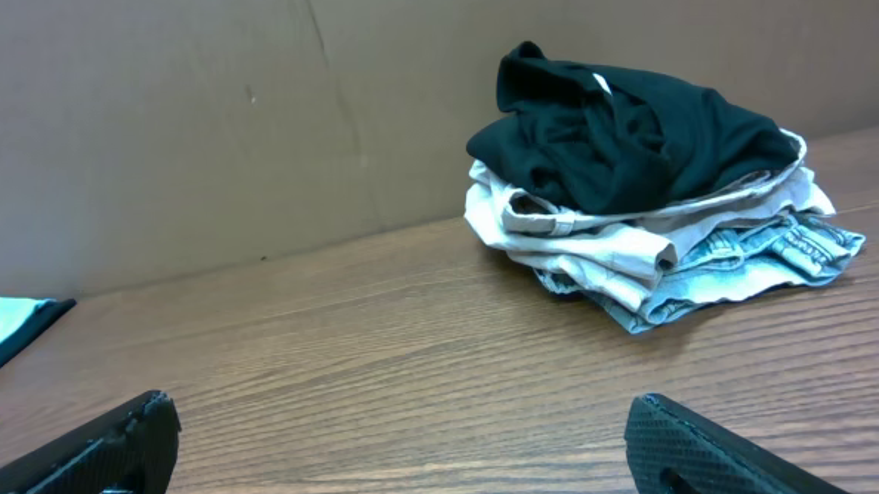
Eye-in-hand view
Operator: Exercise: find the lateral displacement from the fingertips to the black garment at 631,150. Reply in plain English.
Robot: The lateral shift required before the jaws line up with the black garment at 631,150 is 16.1 centimetres right.
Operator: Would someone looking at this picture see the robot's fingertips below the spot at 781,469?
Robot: Nope.
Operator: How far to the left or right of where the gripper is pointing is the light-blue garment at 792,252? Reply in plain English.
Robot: The side-to-side move that centers the gripper on the light-blue garment at 792,252 is 28.2 centimetres right.
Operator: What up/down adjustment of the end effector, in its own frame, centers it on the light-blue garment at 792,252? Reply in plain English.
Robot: The up/down offset of the light-blue garment at 792,252 from the tool axis, in the gripper frame, is 7.8 centimetres down.
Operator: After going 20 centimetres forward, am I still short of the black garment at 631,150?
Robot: Yep
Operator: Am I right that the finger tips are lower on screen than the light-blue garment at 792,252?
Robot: Yep.
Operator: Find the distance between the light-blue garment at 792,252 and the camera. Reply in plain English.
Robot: In camera coordinates, the light-blue garment at 792,252 has a depth of 34.4 centimetres.
